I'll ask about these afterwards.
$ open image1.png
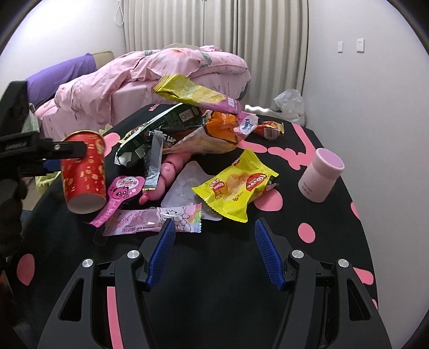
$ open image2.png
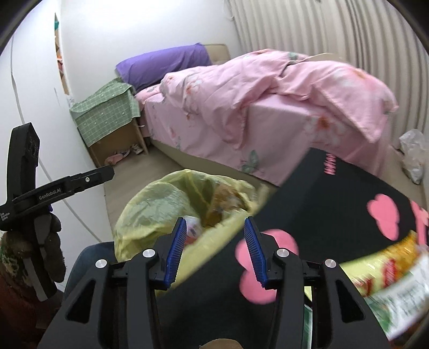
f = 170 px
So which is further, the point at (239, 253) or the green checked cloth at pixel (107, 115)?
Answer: That would be the green checked cloth at pixel (107, 115).
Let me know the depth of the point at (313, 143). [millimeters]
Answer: About 335 millimeters from the camera.
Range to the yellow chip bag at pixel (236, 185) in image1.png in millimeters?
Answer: 208 millimeters or so.
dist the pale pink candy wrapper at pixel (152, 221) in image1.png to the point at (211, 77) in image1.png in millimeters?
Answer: 555 millimeters
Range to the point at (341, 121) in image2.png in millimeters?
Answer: Roughly 253 millimeters from the viewpoint.
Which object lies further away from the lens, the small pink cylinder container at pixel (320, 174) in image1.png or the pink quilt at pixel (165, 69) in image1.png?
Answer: the pink quilt
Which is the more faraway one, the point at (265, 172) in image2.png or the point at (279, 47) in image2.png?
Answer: The point at (279, 47) in image2.png is more distant.
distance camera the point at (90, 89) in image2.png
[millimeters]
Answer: 1220 millimeters, roughly.
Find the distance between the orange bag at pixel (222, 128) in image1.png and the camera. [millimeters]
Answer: It's 205 millimeters away.
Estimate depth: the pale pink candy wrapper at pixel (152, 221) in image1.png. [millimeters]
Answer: Approximately 151 millimeters.
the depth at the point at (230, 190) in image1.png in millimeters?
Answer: Depth: 199 millimeters.
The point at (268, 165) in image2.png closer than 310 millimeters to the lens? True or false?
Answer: false
